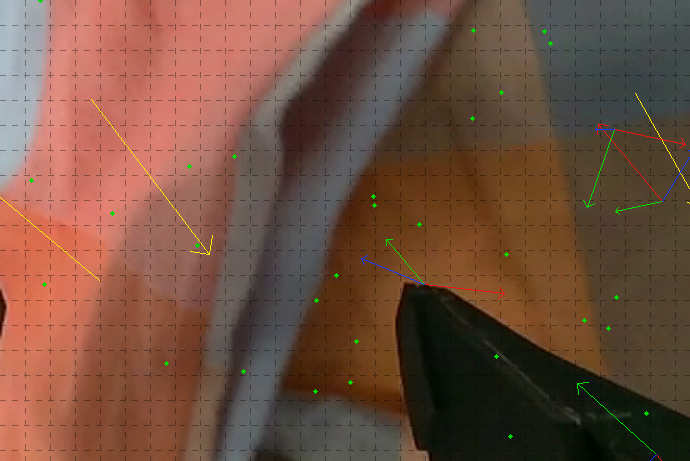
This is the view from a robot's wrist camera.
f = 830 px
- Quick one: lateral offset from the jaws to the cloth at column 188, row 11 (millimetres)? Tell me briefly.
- Just about 3 millimeters to the left.
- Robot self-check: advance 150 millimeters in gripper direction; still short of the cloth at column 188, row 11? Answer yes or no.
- No
